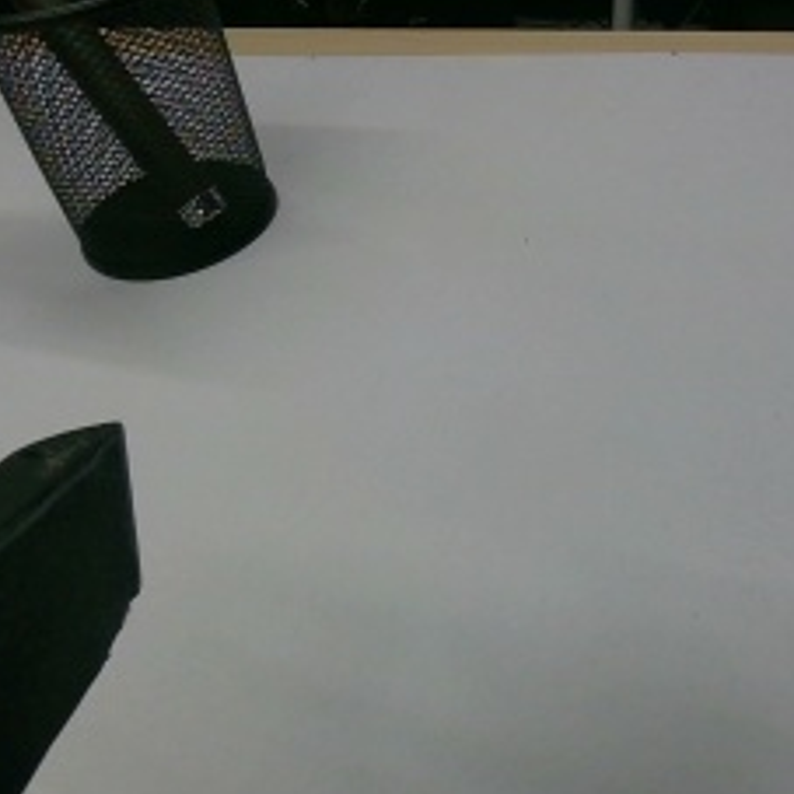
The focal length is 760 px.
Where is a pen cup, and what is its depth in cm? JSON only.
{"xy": [106, 61], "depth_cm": 23.8}
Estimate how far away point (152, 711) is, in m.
0.17
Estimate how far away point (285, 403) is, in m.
0.23
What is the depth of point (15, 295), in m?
0.30
